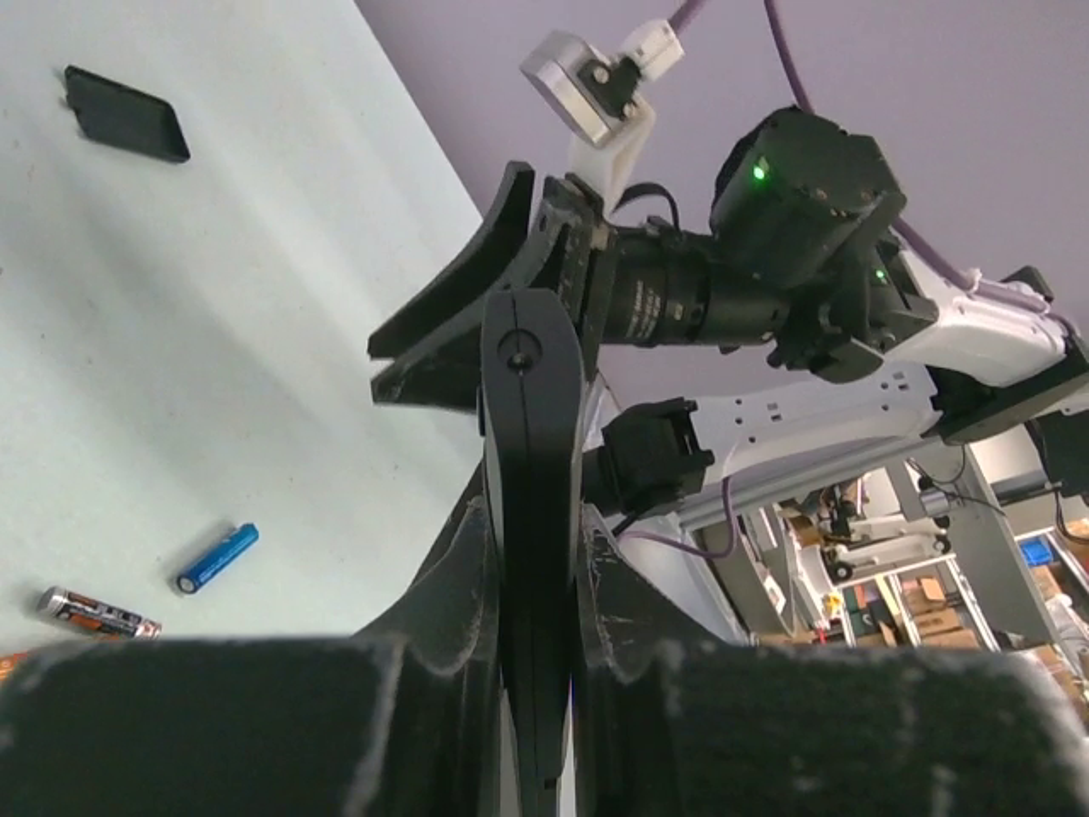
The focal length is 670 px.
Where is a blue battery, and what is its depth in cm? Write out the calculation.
Location: (210, 565)
Edges: (179, 589), (256, 527)
Size in the image = √((256 − 179)² + (589 − 527)²) = 99 px
Real size ≈ 4.3 cm
Depth = focal length × real size / size in the image = 670 × 4.3 / 99 = 29.1 cm
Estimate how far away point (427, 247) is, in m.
0.612
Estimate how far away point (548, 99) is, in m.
0.271
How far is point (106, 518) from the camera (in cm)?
26.4
